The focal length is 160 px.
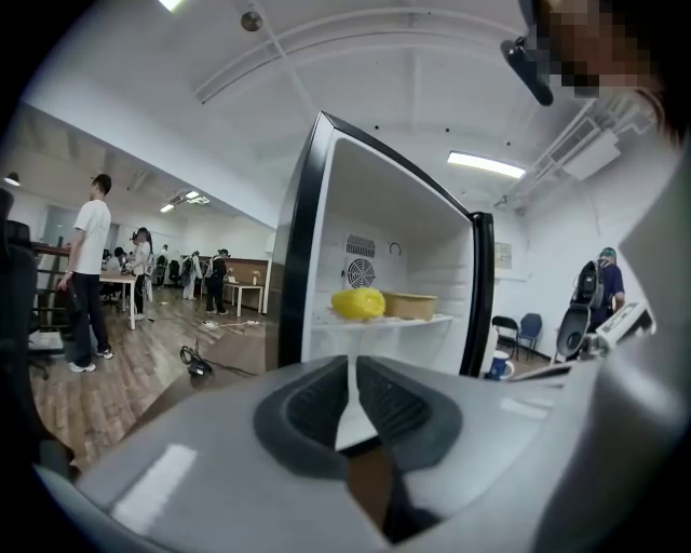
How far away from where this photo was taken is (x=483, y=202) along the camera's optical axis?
305.8 centimetres

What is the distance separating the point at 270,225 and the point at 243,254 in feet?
3.96

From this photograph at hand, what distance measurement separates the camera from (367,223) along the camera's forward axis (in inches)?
16.82

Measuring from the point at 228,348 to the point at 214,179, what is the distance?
277.0 cm

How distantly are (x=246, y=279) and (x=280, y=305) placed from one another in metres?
4.47

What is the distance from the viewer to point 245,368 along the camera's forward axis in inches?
15.48

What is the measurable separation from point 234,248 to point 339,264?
458.8cm

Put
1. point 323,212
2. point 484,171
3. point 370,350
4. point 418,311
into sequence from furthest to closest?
point 484,171 > point 370,350 > point 418,311 > point 323,212

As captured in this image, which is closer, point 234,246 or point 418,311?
point 418,311

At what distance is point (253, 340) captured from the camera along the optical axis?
602 mm

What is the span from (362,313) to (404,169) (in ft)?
0.74

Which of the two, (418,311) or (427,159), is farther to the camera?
(427,159)

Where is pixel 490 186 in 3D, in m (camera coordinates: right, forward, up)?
(2.985, 2.542, 1.886)

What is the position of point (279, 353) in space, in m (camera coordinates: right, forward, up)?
(-0.067, 0.139, -0.074)

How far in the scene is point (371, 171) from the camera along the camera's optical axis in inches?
8.86

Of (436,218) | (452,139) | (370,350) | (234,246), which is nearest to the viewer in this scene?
(436,218)

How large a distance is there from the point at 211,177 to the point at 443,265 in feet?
10.15

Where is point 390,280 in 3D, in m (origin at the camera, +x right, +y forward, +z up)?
(0.123, 0.480, -0.015)

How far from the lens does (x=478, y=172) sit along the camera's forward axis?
7.675 ft

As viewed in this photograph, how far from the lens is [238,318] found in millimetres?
3041

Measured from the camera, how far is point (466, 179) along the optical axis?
2615 millimetres

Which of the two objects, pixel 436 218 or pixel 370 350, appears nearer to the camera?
pixel 436 218

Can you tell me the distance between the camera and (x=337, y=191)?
28.9 centimetres
